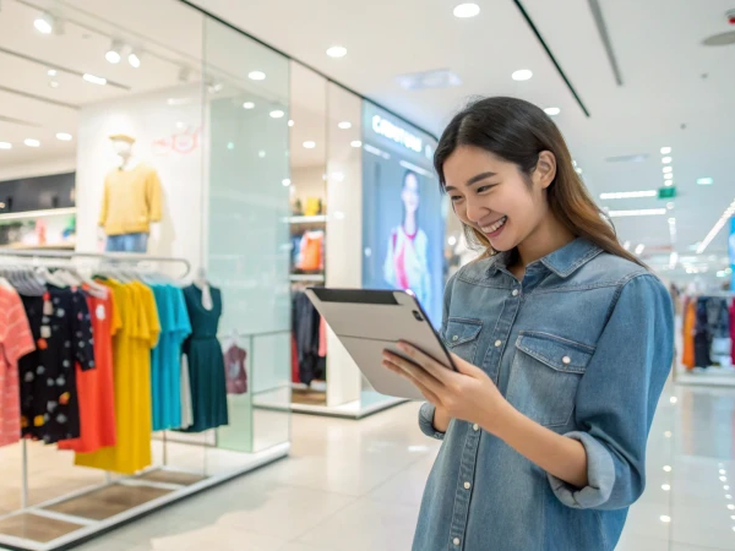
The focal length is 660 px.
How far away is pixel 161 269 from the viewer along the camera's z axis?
560cm

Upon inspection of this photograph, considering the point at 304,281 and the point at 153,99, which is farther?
the point at 304,281

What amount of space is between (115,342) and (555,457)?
3.23 metres

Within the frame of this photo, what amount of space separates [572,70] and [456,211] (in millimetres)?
5456

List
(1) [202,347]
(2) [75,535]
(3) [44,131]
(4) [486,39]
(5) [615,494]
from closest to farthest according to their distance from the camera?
(5) [615,494] → (2) [75,535] → (1) [202,347] → (4) [486,39] → (3) [44,131]

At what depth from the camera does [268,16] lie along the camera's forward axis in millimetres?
4568

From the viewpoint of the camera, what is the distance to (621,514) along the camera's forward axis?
1.13 meters

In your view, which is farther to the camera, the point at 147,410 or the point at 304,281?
the point at 304,281

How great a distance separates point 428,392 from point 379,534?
9.11 ft

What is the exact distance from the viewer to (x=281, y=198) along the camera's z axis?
208 inches

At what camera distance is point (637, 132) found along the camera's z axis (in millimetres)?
8618

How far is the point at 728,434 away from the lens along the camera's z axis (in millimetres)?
6129

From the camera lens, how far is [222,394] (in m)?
4.29

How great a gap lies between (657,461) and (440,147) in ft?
15.5

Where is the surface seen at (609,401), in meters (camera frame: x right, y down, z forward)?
(0.35, 0.18, 0.99)

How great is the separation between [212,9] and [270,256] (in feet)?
6.04

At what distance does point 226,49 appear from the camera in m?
4.72

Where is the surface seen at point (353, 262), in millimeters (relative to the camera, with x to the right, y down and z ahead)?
(-151, -133, 6848)

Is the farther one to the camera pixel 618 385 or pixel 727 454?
pixel 727 454

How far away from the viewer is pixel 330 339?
7.09 meters

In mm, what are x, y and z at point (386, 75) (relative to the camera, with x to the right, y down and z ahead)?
(169, -1836, 6081)

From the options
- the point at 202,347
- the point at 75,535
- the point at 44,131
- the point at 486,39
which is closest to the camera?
the point at 75,535

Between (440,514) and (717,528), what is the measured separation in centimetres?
328
